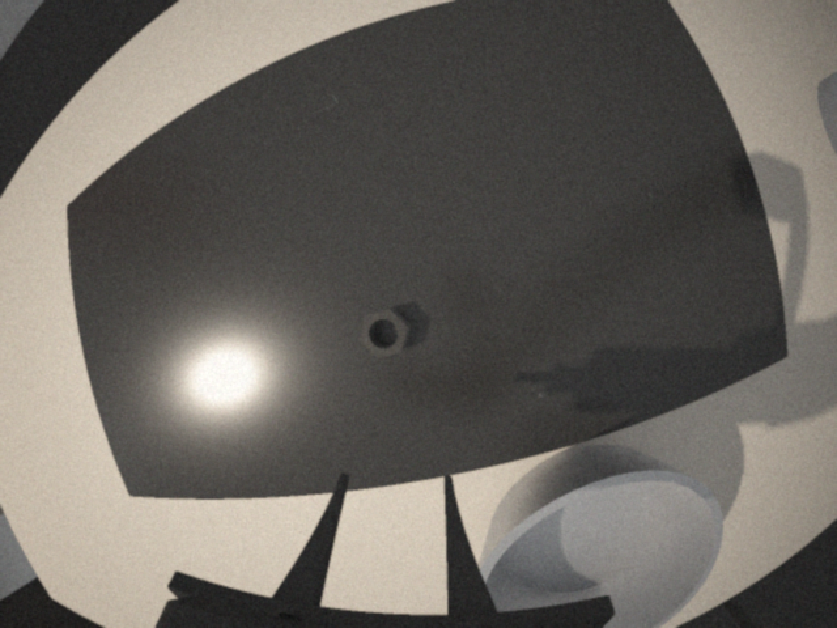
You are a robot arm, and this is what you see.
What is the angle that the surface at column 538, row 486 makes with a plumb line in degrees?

10

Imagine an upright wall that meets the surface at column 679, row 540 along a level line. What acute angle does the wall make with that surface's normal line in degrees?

79

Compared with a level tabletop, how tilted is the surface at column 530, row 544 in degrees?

0

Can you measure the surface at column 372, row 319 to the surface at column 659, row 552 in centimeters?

20

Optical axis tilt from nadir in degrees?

8

